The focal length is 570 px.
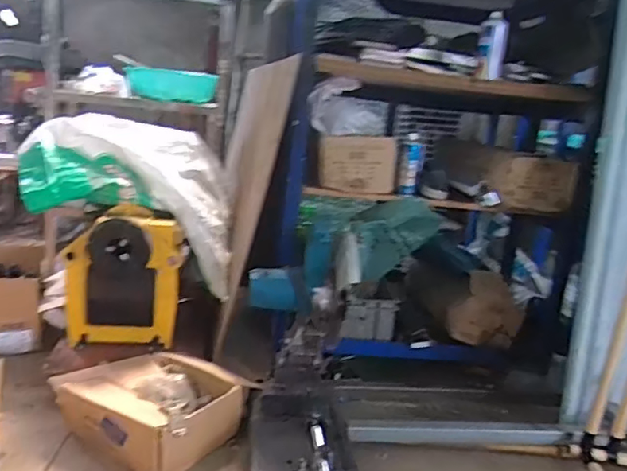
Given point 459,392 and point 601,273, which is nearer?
point 601,273

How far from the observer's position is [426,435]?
1.507 metres

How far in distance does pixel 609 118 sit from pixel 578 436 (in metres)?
0.825

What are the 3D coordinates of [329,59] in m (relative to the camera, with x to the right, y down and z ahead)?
(0.043, -0.487, 1.563)

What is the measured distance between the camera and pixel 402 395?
1.789 m

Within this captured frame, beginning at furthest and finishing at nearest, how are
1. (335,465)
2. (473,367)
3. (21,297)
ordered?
(473,367) → (21,297) → (335,465)

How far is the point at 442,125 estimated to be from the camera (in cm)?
268.1

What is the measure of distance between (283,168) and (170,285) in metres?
0.474

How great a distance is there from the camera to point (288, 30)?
2236 millimetres

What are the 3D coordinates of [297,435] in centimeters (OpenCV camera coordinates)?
(-3.9, 49.9, 141.6)

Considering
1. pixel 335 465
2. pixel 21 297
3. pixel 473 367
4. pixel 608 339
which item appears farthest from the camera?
pixel 473 367

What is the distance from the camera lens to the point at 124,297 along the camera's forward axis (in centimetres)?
160.1

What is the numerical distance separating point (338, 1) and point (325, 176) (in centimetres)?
47.0

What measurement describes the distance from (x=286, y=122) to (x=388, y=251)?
20.78 inches

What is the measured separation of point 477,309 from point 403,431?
500 mm

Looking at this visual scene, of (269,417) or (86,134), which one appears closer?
(269,417)

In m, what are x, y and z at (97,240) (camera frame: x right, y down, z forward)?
(-0.580, 0.014, 1.517)

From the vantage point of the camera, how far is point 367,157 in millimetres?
1617

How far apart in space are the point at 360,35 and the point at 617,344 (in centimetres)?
101.5

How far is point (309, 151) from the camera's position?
161.0cm

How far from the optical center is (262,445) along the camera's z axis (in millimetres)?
1417

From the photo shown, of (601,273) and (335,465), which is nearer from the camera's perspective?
(335,465)

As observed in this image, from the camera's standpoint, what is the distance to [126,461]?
4.201 feet
